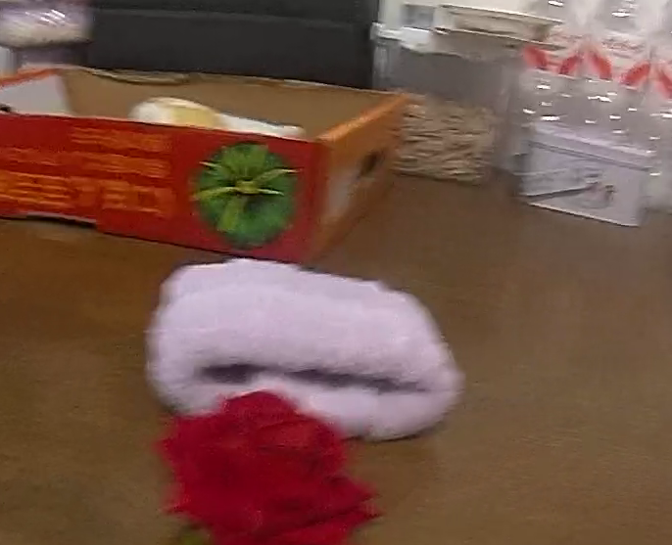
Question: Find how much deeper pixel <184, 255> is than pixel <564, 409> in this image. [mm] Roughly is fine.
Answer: 106 millimetres.

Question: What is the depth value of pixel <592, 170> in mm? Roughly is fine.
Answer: 556 millimetres.

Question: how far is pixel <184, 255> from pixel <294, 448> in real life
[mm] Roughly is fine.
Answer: 223 millimetres.

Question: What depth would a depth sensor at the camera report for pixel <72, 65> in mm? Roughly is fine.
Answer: 660 millimetres.

